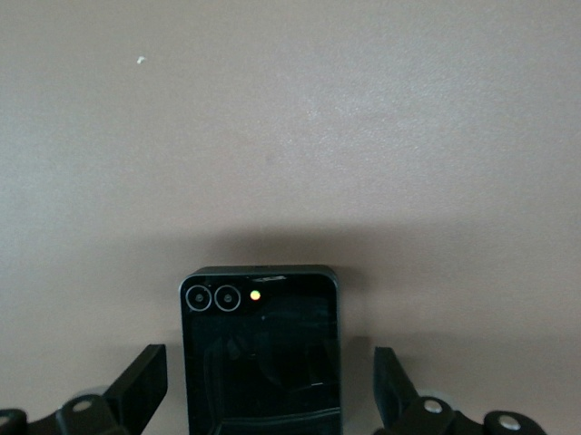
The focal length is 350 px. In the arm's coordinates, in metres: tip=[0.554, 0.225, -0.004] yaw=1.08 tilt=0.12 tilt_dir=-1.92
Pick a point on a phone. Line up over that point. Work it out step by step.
Phone: at (260, 323)
Where the gripper would land: (271, 354)
Offset right in the image ~ -0.001 m
Offset up in the image ~ 0.020 m
Image right, in the arm's axes = (cos(yaw), sin(yaw)) = (cos(1.08), sin(1.08)) = (0.471, 0.882)
Image up, in the arm's axes = (-sin(yaw), cos(yaw)) = (-0.882, 0.471)
Move = offset right * image right + offset up * image up = -0.001 * (0.471, 0.882) + 0.020 * (-0.882, 0.471) = (-0.018, 0.009) m
New position = tip + move = (0.554, 0.225) + (-0.018, 0.009) = (0.536, 0.234) m
Distance to move = sqrt((-0.018)**2 + 0.009**2) = 0.02012 m
Lined up before the move (within 0.02 m)? 0.02012 >= 0.02, so no
